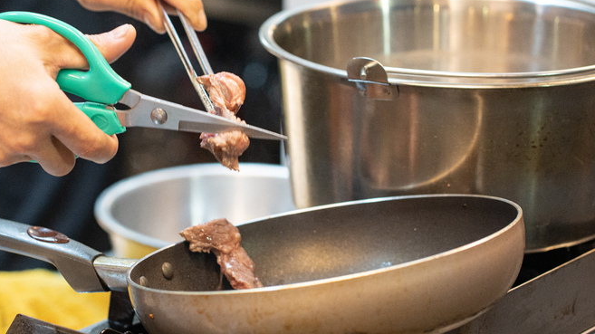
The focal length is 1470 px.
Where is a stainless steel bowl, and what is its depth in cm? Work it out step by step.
Position in the image: (187, 202)
Edges: (97, 221), (288, 180)
Apparent span = √((288 − 97)² + (221 − 180)²) = 195 px
Real span ≈ 17.7 cm
Distance from the camera = focal length × real span / apparent span = 1470 × 17.7 / 195 = 133.4 cm
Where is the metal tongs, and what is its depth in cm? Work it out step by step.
Position in the image: (186, 58)
Edges: (165, 4), (214, 112)
Apparent span = √((214 − 165)² + (112 − 4)²) = 119 px
Real span ≈ 8.5 cm
Distance from the camera = focal length × real span / apparent span = 1470 × 8.5 / 119 = 105.0 cm
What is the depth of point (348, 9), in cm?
112.0
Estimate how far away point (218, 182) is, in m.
1.34
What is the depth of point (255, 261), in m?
0.98
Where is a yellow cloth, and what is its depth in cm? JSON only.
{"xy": [4, 306], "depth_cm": 114.2}
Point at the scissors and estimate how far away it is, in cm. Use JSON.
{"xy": [121, 91], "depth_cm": 91.9}
